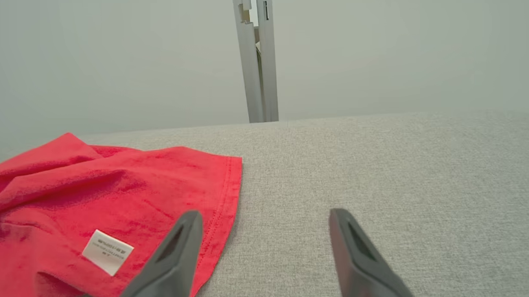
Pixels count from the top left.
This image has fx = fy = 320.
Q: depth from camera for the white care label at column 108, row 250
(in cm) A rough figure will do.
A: Approx. 21 centimeters.
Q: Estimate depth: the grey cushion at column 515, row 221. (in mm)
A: Approx. 260 millimeters.
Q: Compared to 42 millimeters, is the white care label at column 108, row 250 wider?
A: No.
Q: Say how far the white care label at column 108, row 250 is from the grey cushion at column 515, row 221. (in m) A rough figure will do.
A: Approx. 0.31 meters.
